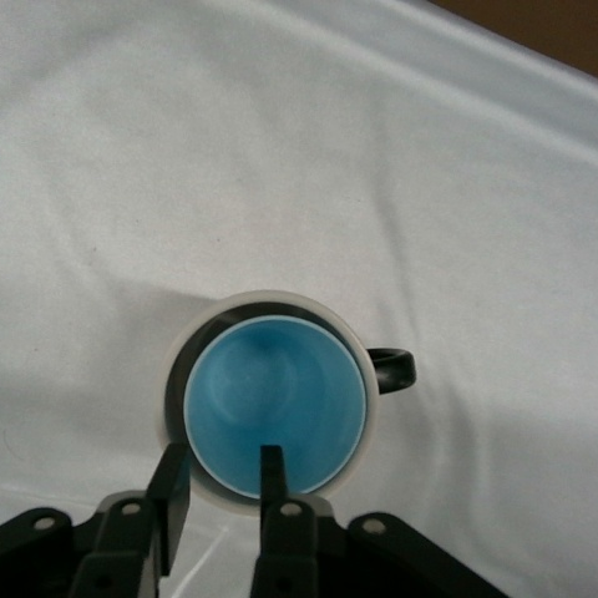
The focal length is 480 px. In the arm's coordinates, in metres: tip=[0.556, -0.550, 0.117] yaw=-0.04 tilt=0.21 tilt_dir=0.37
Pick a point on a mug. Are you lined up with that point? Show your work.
Mug: pixel (350, 334)
Spot straight below the gripper: (216, 465)
Error right in the picture ≈ 0.058 m
Error up in the picture ≈ 0.048 m
Picture right, in the arm's axes = (cos(yaw), sin(yaw)) = (cos(-0.04), sin(-0.04)) = (0.999, -0.040)
Picture up, in the arm's axes = (-sin(yaw), cos(yaw)) = (0.040, 0.999)
Move = error right × picture right + error up × picture up = 0.058 × (0.999, -0.040) + 0.048 × (0.040, 0.999) = (0.060, 0.046) m
Target = tip + move = (0.556, -0.550) + (0.060, 0.046) = (0.616, -0.504) m
Length of the move = √(0.060² + 0.046²) = 0.076 m
Lined up (within 0.02 m)? 0.076 ≥ 0.02, so no
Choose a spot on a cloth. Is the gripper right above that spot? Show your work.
Cloth: pixel (40, 187)
Spot straight below the gripper: (216, 465)
Error right in the picture ≈ -0.083 m
Error up in the picture ≈ 0.128 m
Picture right, in the arm's axes = (cos(yaw), sin(yaw)) = (cos(-0.04), sin(-0.04)) = (0.999, -0.040)
Picture up, in the arm's axes = (-sin(yaw), cos(yaw)) = (0.040, 0.999)
Move = error right × picture right + error up × picture up = -0.083 × (0.999, -0.040) + 0.128 × (0.040, 0.999) = (-0.078, 0.131) m
Target = tip + move = (0.556, -0.550) + (-0.078, 0.131) = (0.478, -0.419) m
Length of the move = √((-0.078)² + 0.131²) = 0.152 m
Lined up (within 0.02 m)? 0.152 ≥ 0.02, so no
